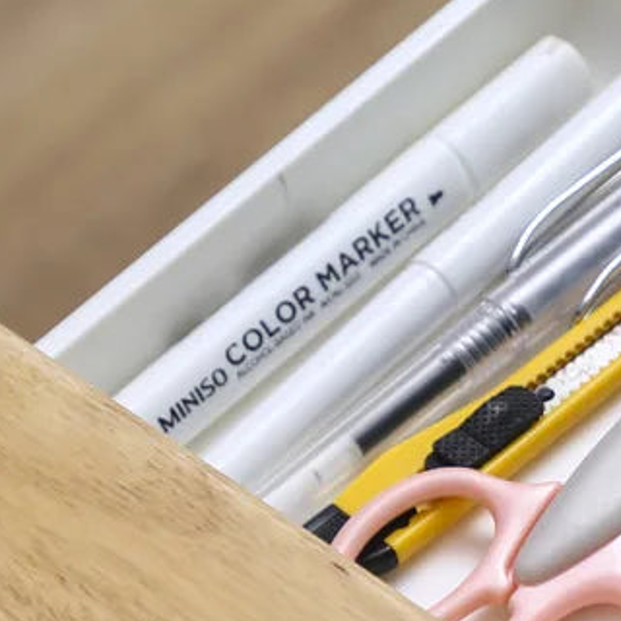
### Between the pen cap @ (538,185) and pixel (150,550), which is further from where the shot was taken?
the pen cap @ (538,185)

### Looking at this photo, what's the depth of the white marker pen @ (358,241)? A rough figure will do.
62 cm

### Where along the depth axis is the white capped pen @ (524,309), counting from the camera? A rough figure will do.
62 cm

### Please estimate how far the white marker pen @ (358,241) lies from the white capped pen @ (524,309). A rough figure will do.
3 cm

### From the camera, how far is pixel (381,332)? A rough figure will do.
62 cm

